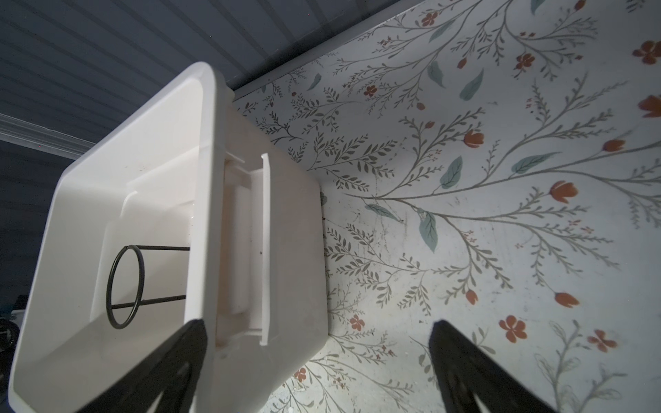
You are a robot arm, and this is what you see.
[request] Range to the point at (429,77)? [cm]
[reply] 24.8 centimeters
[request] quick check: the point at (278,131) or the point at (90,83) closer to cam?
[reply] the point at (278,131)
[request] Could you estimate how far the point at (167,145) is from the camera? [cm]
[reply] 23.2 centimeters
[request] Estimate how far the point at (278,131) lies from the point at (167,145) in the physical scene. [cm]
[reply] 15.9 centimeters
[request] How far away from the viewer does the point at (80,383) sit? [cm]
[reply] 26.3 centimeters
[request] As seen in the photo, which lies farther from the camera: the point at (512,52) or the point at (526,381)?
[reply] the point at (512,52)
[request] How far apart are the point at (80,383) and the point at (429,77) in real space, point to point? [cm]
[reply] 50.4 centimeters
